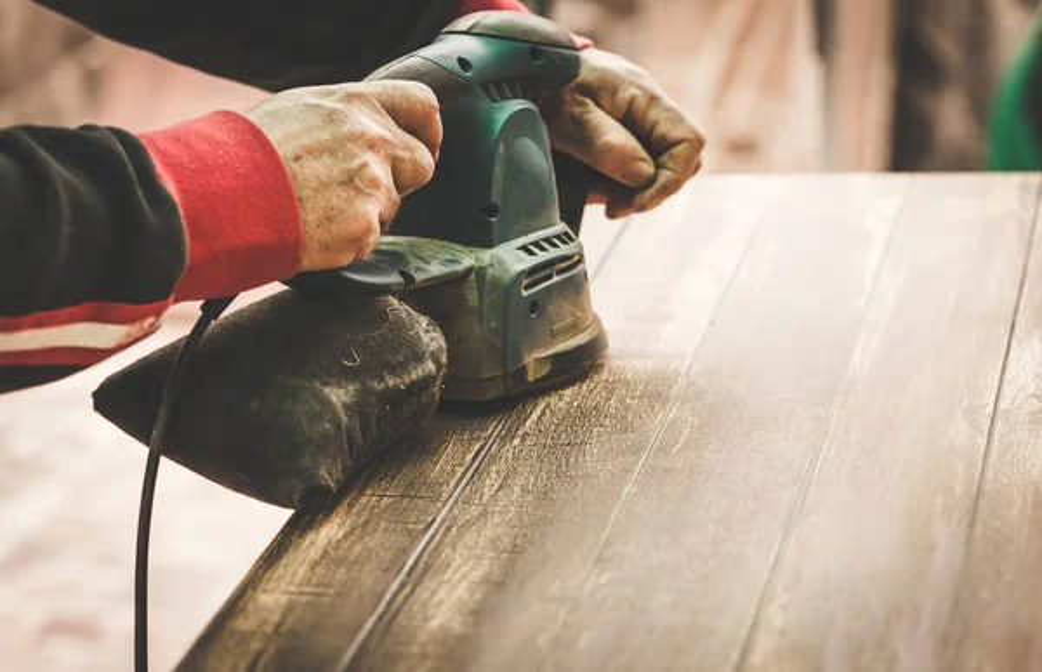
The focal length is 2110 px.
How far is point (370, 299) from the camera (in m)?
1.046
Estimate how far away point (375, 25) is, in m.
1.293
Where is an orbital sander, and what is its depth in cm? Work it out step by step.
Pixel: (396, 301)
Edge pixels: (209, 478), (577, 72)
Size in pixels = √((577 - 209)² + (478 - 72)²) = 548 px
True size ≈ 27.8 cm
Depth = focal length × true size / size in pixels = 2110 × 27.8 / 548 = 107.0 cm
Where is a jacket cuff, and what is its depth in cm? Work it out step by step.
Pixel: (228, 204)
Edge pixels: (202, 117), (254, 287)
Size in pixels = √((254 - 202)² + (287 - 117)²) = 178 px
True size ≈ 8.0 cm
Depth = focal length × true size / size in pixels = 2110 × 8.0 / 178 = 94.8 cm
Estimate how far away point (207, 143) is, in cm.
94.2
